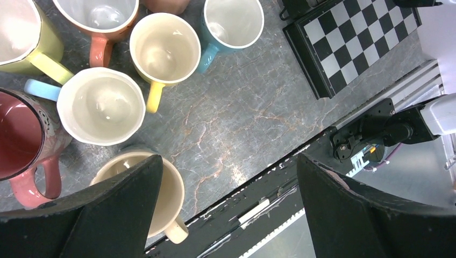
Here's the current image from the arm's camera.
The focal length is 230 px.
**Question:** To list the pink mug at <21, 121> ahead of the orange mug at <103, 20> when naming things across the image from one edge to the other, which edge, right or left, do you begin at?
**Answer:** left

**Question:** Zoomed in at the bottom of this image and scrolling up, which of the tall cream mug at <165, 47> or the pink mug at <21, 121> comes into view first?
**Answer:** the pink mug

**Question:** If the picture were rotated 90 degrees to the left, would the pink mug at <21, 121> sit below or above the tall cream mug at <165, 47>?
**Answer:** below

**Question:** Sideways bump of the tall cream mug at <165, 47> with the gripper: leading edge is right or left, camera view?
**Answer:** left

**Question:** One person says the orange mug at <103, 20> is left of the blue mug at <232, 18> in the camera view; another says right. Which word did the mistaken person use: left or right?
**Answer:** right

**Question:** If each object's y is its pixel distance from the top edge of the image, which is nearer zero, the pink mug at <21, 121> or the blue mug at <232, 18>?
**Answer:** the blue mug

